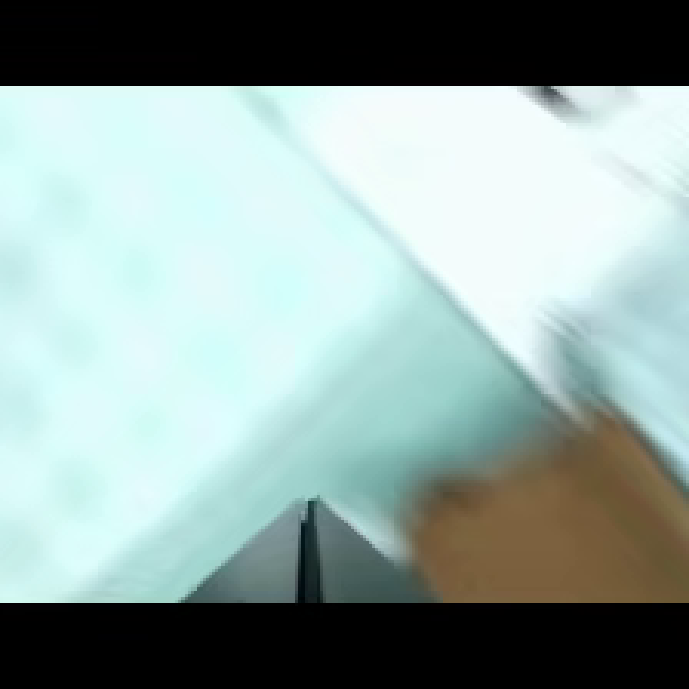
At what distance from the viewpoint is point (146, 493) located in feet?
1.82

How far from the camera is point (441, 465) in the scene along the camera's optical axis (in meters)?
0.52

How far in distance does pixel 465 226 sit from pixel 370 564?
0.42 m

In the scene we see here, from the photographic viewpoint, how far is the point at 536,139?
20.44 inches

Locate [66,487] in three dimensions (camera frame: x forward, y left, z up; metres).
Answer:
(0.570, 0.188, -0.085)

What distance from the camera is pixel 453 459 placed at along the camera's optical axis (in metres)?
0.52

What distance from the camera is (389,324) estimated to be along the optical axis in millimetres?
531

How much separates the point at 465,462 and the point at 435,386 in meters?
0.06

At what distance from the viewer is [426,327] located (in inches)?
20.69

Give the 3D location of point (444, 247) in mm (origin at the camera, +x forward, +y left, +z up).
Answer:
(526, -108, 101)

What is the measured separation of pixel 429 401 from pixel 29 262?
33.8 cm

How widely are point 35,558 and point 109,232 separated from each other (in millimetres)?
270

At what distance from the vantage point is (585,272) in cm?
50.6

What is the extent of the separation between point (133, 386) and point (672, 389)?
0.40 metres

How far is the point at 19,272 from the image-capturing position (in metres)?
0.57

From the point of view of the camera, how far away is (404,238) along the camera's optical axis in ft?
1.75

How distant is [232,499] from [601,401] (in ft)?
0.92

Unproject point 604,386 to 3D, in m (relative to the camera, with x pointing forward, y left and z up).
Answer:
(0.500, -0.216, -0.002)
